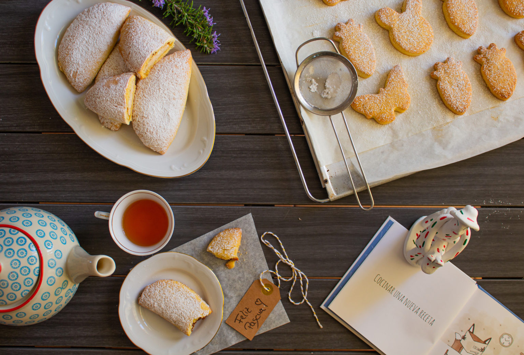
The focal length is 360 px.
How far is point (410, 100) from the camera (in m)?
0.534
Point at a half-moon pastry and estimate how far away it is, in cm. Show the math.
Location: (162, 100)
Endpoints: (147, 147), (178, 51)
Apparent size = √((178 − 147)² + (147 − 51)²) = 101 px
Actual size ≈ 13.3 cm
Distance = focal length × actual size ÷ apparent size = 360 × 13.3 ÷ 101 = 47.4 cm
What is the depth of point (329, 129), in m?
0.529
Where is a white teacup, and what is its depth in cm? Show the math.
Location: (120, 214)
Endpoints: (95, 213), (173, 230)
Apparent size = √((173 − 95)² + (230 − 213)²) = 80 px
Actual size ≈ 10.4 cm
Distance = focal length × actual size ÷ apparent size = 360 × 10.4 ÷ 80 = 46.8 cm
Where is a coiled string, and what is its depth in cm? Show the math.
Location: (291, 278)
Endpoints: (262, 234), (321, 327)
Apparent size = √((321 − 262)² + (327 − 234)²) = 110 px
Actual size ≈ 15.6 cm
Distance = focal length × actual size ÷ apparent size = 360 × 15.6 ÷ 110 = 51.1 cm
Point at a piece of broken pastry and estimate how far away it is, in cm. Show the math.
Location: (175, 304)
Endpoints: (143, 289), (205, 317)
Apparent size = √((205 − 143)² + (317 − 289)²) = 68 px
Actual size ≈ 8.9 cm
Distance = focal length × actual size ÷ apparent size = 360 × 8.9 ÷ 68 = 47.1 cm
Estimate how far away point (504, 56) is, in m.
0.538
